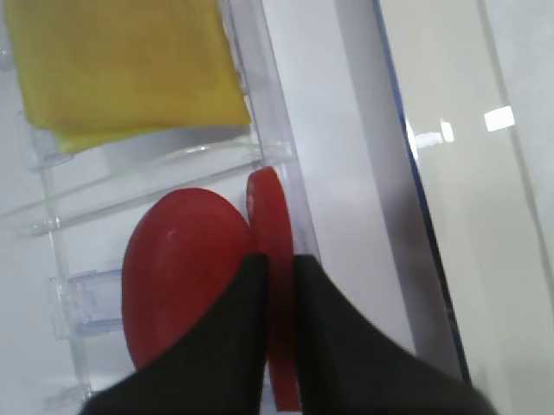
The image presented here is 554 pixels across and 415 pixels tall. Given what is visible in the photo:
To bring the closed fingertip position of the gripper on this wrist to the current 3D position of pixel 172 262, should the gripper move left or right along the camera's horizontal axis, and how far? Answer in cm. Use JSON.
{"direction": "left", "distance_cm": 3.8}

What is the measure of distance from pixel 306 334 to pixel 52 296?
254 mm

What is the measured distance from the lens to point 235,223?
18.7cm

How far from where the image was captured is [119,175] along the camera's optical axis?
0.818 feet

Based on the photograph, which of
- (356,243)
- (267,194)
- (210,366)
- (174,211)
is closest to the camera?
(210,366)

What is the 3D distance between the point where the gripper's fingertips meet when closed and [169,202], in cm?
5.9

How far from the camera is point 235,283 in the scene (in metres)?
0.098

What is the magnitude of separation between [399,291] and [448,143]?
0.064 meters

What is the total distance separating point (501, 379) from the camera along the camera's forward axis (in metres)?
0.159

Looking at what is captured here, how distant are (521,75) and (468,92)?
0.058ft

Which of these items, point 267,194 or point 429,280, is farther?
point 429,280

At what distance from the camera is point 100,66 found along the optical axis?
149 millimetres

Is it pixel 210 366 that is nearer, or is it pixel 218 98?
pixel 210 366

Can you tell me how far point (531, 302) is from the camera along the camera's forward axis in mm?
154

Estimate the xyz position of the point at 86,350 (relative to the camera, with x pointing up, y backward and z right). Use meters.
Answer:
(-0.102, -0.269, -0.120)

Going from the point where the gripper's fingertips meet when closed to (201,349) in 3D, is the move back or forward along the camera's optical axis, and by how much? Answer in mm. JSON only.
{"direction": "back", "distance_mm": 50}

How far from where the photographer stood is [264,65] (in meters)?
0.202

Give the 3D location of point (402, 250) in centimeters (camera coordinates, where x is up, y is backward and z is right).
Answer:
(-2.6, -17.7, 5.2)

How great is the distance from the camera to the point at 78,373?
273 millimetres

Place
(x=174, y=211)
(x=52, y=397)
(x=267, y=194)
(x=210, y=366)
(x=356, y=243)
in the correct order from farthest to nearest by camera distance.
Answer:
(x=52, y=397)
(x=356, y=243)
(x=174, y=211)
(x=267, y=194)
(x=210, y=366)

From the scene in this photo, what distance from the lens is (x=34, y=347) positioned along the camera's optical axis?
0.294 metres

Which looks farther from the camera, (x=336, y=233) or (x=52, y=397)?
(x=52, y=397)

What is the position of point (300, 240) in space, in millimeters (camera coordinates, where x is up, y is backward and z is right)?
(-25, -197, 11)

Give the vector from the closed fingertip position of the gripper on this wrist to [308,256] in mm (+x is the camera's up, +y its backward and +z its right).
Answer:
(9, 5, 7)

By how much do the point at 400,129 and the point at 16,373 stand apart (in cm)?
31.3

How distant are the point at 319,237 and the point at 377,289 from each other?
3.3 centimetres

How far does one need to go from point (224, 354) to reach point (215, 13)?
172 millimetres
